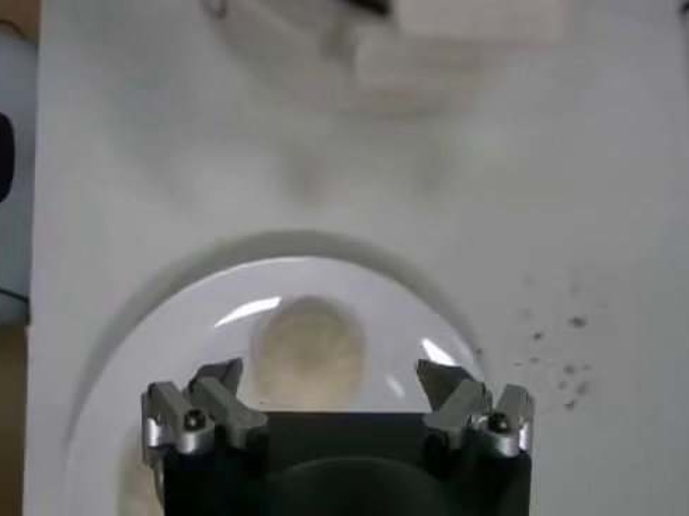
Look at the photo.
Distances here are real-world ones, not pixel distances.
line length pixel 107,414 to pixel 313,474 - 24.2 centimetres
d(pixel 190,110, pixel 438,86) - 21.7 centimetres
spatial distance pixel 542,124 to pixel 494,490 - 37.8 centimetres
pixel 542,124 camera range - 43.4 centimetres
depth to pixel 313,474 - 13.0 centimetres
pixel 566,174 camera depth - 43.3 centimetres
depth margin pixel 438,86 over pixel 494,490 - 27.9 centimetres
